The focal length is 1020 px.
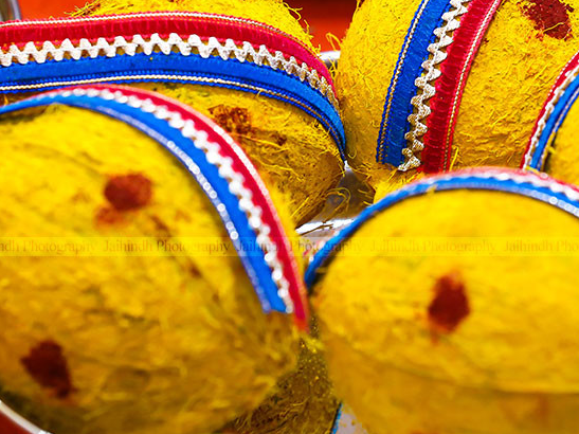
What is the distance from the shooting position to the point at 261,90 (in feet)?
1.73

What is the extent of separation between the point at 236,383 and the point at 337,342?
48 mm

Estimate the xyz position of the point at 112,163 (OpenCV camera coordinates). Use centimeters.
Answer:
(-8, -2, 44)

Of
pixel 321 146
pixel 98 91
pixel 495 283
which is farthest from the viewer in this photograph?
pixel 321 146

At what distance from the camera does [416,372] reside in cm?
42

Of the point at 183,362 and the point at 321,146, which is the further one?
the point at 321,146

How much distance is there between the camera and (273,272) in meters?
0.44

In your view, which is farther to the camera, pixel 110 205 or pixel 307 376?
pixel 307 376

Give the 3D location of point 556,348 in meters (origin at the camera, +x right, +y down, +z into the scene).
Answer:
(0.10, 0.05, 0.39)

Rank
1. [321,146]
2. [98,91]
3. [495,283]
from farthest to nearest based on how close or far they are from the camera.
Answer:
[321,146]
[98,91]
[495,283]

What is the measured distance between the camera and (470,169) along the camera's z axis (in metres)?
0.46

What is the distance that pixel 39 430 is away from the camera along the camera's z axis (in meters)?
0.46

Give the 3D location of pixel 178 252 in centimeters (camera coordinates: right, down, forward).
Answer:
(-5, 1, 44)

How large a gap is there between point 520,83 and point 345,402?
0.20m

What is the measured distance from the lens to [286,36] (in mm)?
544

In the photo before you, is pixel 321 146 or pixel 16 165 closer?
pixel 16 165

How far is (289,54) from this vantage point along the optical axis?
21.4 inches

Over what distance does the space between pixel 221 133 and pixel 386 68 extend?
15 cm

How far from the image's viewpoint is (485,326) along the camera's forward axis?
0.40m

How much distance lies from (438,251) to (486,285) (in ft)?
0.09

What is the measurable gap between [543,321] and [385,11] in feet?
0.80

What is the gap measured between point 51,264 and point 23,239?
2 centimetres

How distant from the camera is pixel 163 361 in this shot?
0.44 m
